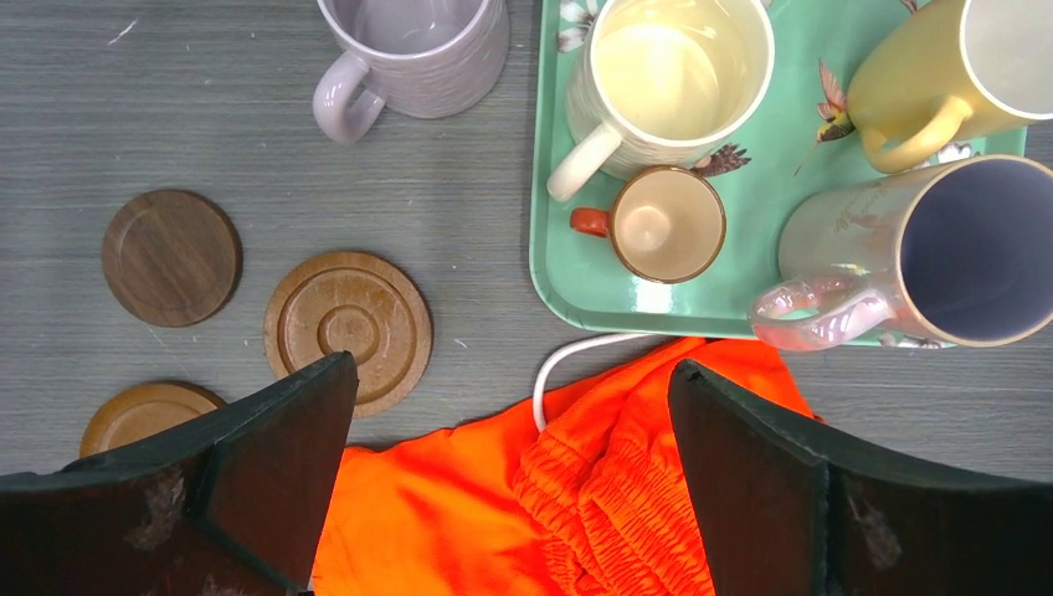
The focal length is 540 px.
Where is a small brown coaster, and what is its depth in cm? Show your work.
Position in the image: (155, 406)
Opposite edges: (85, 432), (202, 388)
Size in pixels = √((202 - 85)² + (432 - 388)²) = 125 px
True size ≈ 8.3 cm
Distance from the camera = focal length · true size / size in pixels = 540 · 8.3 / 125 = 35.9 cm
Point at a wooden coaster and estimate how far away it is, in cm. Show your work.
Position in the image: (345, 304)
Opposite edges: (276, 291), (424, 366)
Size in pixels = √((424 - 276)² + (366 - 291)²) = 166 px
True size ≈ 10.7 cm
Distance from the camera = focal length · true size / size in pixels = 540 · 10.7 / 166 = 34.8 cm
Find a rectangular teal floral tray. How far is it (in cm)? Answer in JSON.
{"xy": [601, 298], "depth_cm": 35.5}
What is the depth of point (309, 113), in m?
0.348
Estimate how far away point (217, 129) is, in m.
0.348
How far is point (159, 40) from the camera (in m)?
0.344
